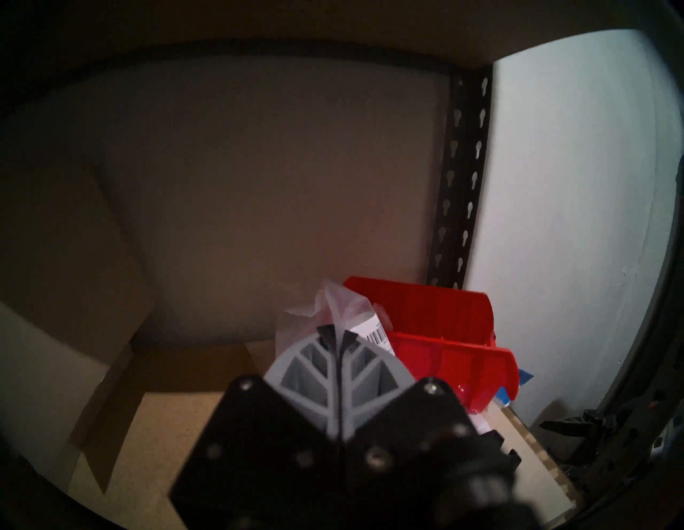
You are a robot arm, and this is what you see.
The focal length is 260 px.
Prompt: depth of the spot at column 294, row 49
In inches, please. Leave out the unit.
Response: 9.5

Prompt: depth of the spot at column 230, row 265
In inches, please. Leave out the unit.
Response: 13.0

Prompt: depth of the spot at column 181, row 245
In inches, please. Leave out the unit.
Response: 12.1

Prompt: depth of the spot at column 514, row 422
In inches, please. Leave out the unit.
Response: 9.4

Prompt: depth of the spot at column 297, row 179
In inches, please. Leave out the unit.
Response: 12.0

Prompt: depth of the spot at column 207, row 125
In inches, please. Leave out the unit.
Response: 10.4

